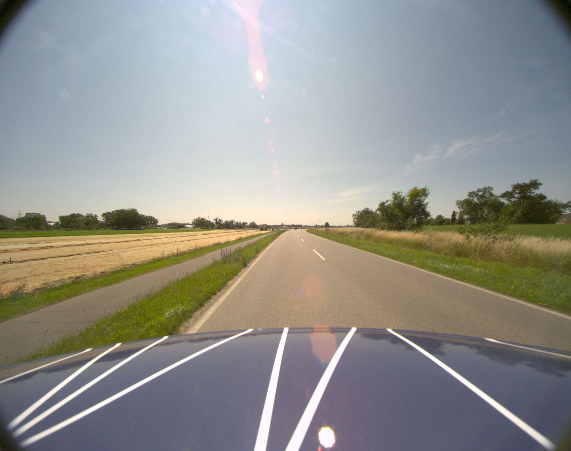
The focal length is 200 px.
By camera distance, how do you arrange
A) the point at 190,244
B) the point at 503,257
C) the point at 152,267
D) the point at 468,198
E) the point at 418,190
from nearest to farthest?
1. the point at 503,257
2. the point at 152,267
3. the point at 418,190
4. the point at 190,244
5. the point at 468,198

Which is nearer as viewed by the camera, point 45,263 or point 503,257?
point 503,257

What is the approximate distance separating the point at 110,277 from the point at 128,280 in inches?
52.7

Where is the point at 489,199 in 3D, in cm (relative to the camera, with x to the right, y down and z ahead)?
(6998, -979, 6931)

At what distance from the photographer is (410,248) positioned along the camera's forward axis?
45.6 ft

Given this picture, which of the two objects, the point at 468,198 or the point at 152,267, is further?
the point at 468,198

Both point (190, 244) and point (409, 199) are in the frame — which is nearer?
point (409, 199)

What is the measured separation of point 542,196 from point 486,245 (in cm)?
7192

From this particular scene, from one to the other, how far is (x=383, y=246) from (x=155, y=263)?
16.0 m

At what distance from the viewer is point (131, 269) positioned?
1018 cm

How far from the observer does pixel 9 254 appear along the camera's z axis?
17733 mm

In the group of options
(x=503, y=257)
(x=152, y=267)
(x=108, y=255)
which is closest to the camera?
(x=503, y=257)

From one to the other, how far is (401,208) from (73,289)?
27.3 metres

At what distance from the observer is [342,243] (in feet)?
61.0

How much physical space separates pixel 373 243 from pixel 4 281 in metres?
22.5

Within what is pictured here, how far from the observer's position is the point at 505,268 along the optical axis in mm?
7630

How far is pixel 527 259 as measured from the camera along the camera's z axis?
7.59 metres

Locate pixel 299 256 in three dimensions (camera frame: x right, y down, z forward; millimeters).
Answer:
(728, 1592, 11267)

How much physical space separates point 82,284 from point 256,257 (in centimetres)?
684

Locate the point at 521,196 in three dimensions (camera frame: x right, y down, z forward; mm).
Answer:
(60383, -7896, 51622)

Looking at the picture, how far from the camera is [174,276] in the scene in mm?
8760

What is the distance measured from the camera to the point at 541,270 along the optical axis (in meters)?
6.69

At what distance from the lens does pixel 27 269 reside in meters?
11.0
